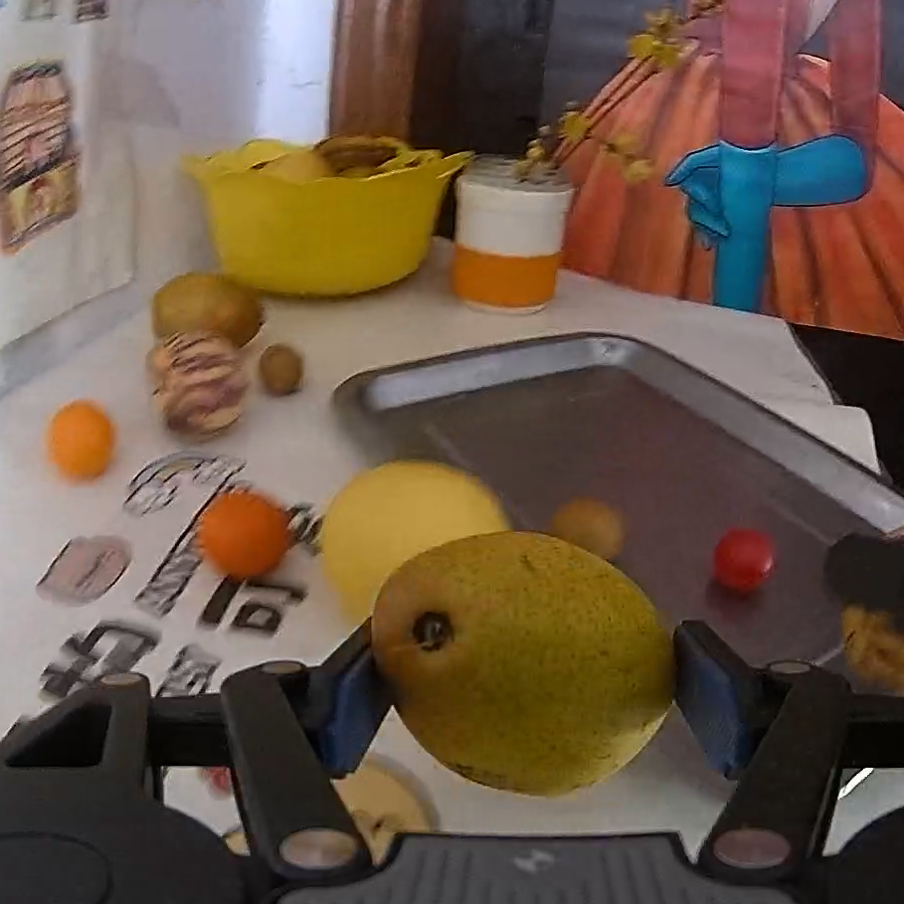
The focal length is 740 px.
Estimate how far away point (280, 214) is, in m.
0.434
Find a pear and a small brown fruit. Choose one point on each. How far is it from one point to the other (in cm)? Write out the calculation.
Pear: at (526, 661), depth ~ 10.6 cm
Small brown fruit: at (598, 522), depth ~ 25.7 cm
Difference across the image ~ 2.5 cm
Depth difference = 25.7 - 10.6 = 15.1 cm
Straight-line distance = sqrt(difference across the image**2 + depth difference**2) = sqrt(2.5**2 + 15.1**2) = 15.3 cm
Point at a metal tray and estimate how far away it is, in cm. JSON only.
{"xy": [581, 415], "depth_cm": 38.0}
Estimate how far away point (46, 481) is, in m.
0.268
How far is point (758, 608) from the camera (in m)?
0.257
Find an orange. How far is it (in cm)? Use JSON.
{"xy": [79, 433], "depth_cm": 26.9}
